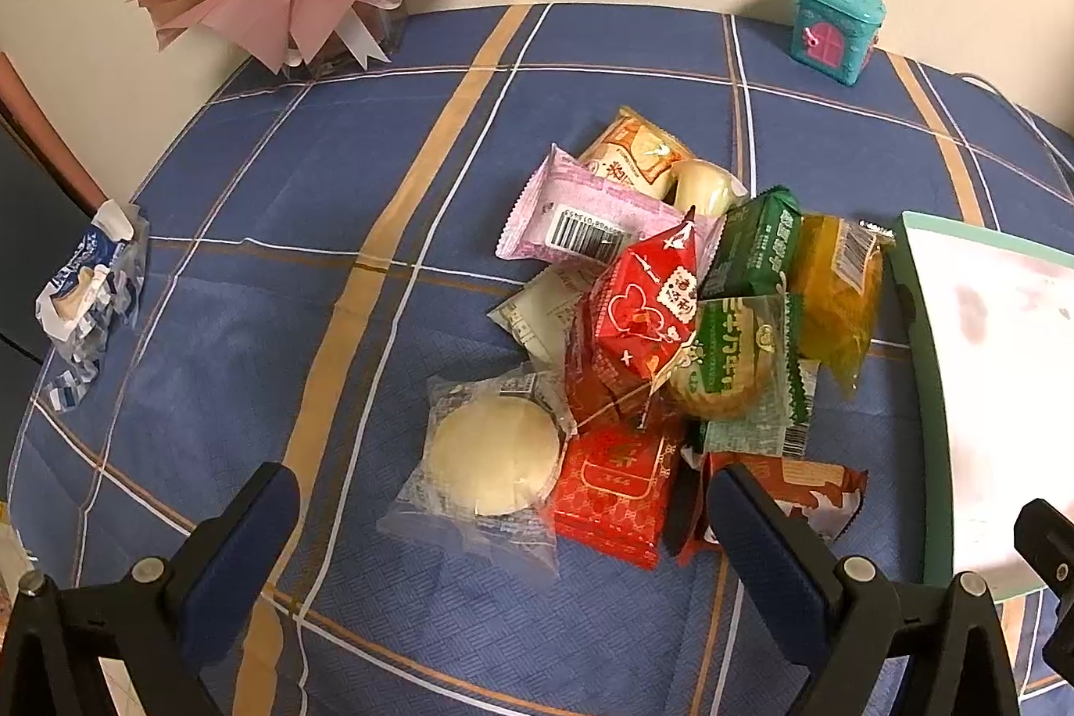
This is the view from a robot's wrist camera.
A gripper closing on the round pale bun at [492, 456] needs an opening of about 2.2 inches.
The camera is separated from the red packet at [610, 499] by 7.8 inches.
